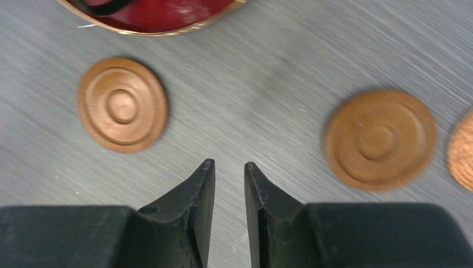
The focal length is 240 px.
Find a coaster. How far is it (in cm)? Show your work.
Position in the image: (381, 131)
Endpoints: (325, 139), (435, 139)
Span in the image = 435 − 325 = 110 px
Physical span ≈ 10.8 cm
Depth = focal length × physical span ÷ span in the image = 240 × 10.8 ÷ 110 = 23.6 cm
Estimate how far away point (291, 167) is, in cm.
27.9
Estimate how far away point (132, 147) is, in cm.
28.9
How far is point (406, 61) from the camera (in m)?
0.236
